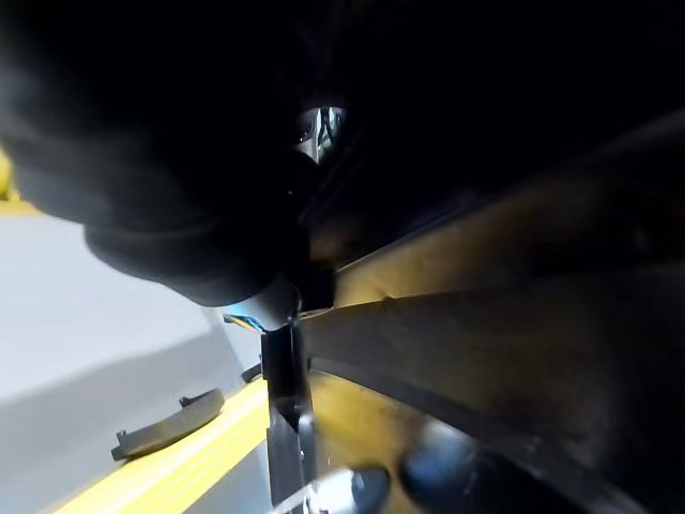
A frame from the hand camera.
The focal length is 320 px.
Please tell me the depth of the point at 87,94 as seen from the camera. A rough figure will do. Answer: 3 inches.
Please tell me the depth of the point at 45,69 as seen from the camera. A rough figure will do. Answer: 3 inches.
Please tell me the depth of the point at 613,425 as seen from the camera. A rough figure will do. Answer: 3 inches.
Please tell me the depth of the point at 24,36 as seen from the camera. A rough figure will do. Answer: 3 inches.
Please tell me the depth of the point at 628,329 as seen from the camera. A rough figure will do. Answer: 3 inches.
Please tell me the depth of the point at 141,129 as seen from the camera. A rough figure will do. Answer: 3 inches.
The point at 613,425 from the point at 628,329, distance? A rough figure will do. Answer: 1 inch.
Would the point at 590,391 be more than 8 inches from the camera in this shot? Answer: Nope.
